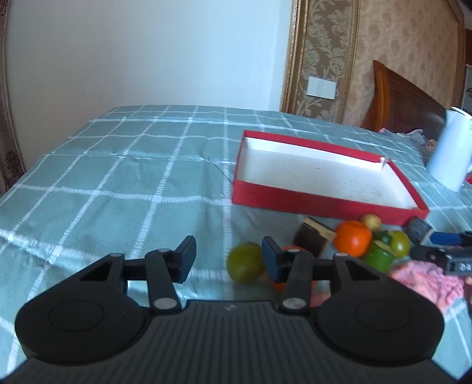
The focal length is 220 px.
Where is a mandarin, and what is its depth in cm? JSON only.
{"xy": [352, 238], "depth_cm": 18.8}
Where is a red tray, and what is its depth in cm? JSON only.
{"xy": [324, 204], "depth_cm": 24.3}
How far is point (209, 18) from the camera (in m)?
0.667
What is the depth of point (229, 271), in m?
0.167
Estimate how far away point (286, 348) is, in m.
0.042
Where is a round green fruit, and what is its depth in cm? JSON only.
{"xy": [245, 261], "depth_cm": 16.3}
